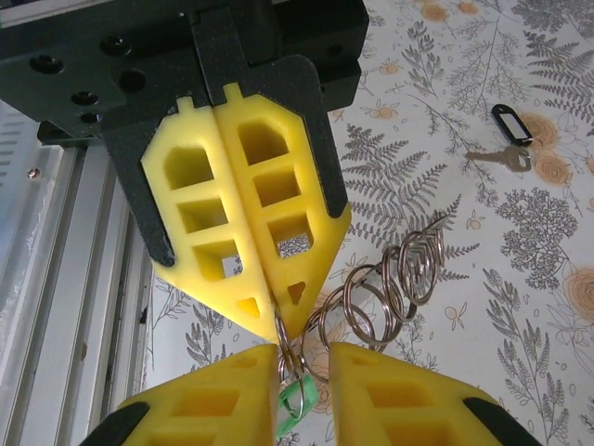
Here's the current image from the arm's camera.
The Euclidean distance from the gripper fingertips to the key located at <514, 157> is 11.4 inches.
